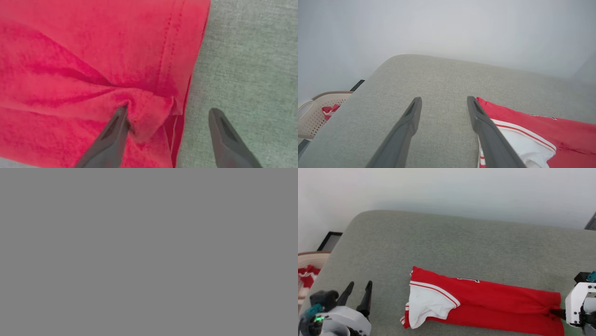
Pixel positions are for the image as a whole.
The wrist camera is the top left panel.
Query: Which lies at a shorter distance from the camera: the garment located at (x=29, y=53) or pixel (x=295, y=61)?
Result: Pixel (x=295, y=61), by the look of it.
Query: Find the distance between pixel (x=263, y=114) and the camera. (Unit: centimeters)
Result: Around 11.0 cm.
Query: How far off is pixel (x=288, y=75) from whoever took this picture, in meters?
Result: About 0.103 m.
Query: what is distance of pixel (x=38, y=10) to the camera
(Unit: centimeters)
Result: Estimated at 12.1 cm.
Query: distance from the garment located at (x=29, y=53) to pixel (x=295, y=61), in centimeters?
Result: Estimated: 16.0 cm.
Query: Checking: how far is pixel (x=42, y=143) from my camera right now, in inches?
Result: Roughly 5.9 in.
